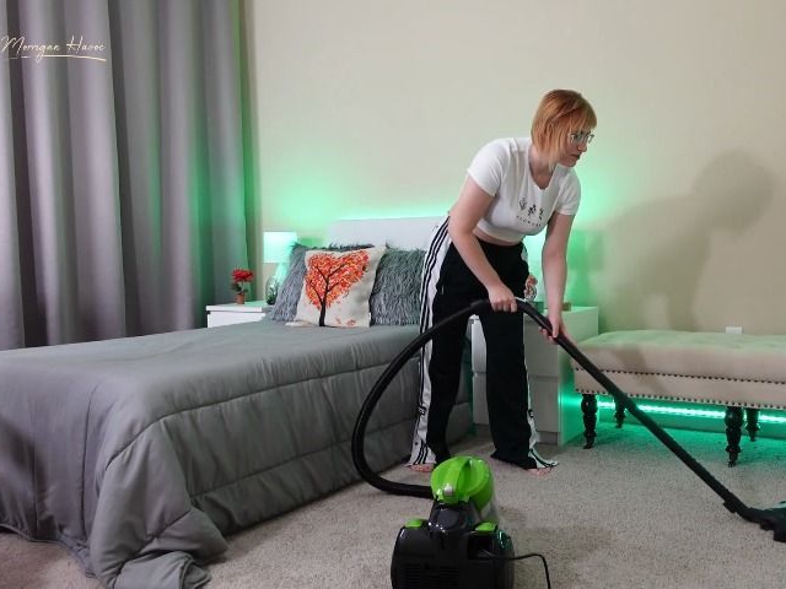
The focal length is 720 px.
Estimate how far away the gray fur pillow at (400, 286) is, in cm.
303.1
